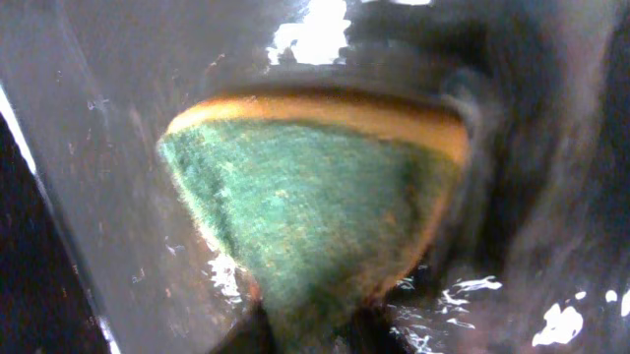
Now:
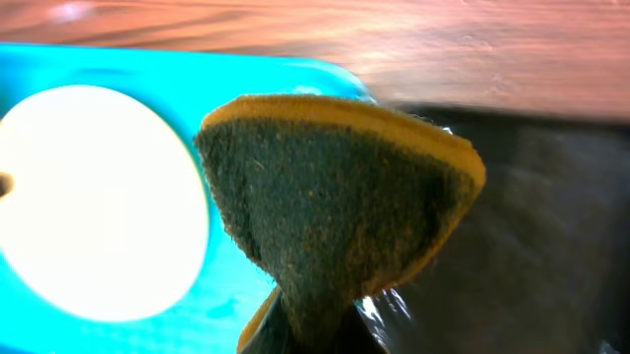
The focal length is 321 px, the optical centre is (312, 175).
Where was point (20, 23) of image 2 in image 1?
out of view
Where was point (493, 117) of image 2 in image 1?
out of view
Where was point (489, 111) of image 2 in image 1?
out of view
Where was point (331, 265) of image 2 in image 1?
moved
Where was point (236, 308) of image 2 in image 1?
out of view
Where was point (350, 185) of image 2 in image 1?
moved
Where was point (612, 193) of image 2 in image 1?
out of view
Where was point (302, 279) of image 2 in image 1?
moved
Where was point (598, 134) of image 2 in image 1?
out of view
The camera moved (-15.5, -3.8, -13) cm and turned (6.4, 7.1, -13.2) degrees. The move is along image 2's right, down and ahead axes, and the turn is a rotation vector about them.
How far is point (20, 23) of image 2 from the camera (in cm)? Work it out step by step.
Same point in image 1: out of view, so can't triangulate
Depth by eye ≈ 25.8 cm
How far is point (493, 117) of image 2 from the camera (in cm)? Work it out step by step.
Same point in image 1: out of view, so can't triangulate
Depth by eye ≈ 20.6 cm
